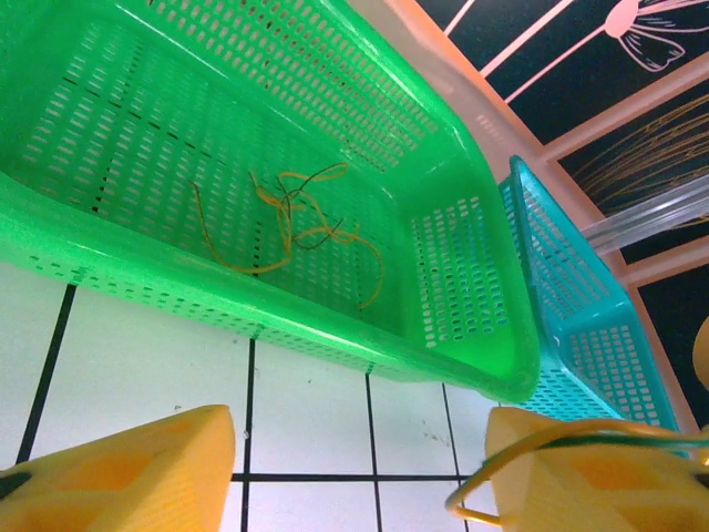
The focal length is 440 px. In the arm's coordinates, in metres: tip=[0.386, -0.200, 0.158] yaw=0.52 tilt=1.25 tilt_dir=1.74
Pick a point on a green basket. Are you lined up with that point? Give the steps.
Green basket: pixel (134, 99)
Where the gripper would land if it went straight down: (95, 501)
Gap right in the image: about -0.054 m, after correcting for the viewing angle (in raw pixels, the point is right of the landing spot)
Gap up in the image: about 0.211 m
Image right, in the arm's axes = (cos(yaw), sin(yaw)) = (cos(0.52), sin(0.52)) = (0.868, 0.497)
Image up, in the arm's axes = (-sin(yaw), cos(yaw)) = (-0.497, 0.868)
Move = gap right * image right + gap up * image up = -0.054 * (0.868, 0.497) + 0.211 * (-0.497, 0.868) = (-0.152, 0.156) m
Goal = tip + move = (0.386, -0.200) + (-0.152, 0.156) = (0.234, -0.044) m
Distance to move = sqrt((-0.152)^2 + 0.156^2) = 0.218 m
Lined up (within 0.02 m)? 0.218 >= 0.02, so no
